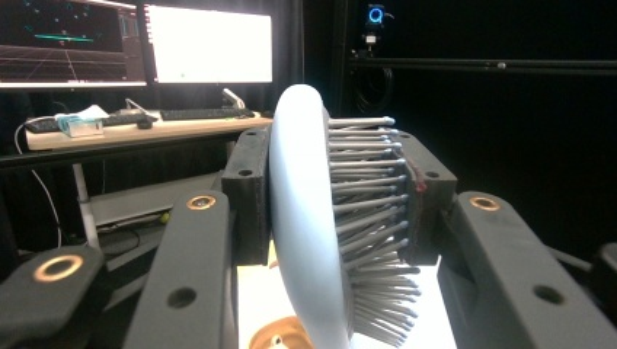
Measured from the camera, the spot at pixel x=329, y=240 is 8.0 centimeters away.
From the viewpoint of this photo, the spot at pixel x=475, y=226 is 6.9 centimeters away.
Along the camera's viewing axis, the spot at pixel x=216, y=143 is 119.4 centimeters out.
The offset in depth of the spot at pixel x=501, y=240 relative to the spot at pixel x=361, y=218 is -3.0 centimeters.
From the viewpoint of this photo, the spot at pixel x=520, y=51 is 102.1 centimeters away.
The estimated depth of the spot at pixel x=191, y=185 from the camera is 178.1 centimeters.
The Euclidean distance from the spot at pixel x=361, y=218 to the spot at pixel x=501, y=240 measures 3.8 centimeters.
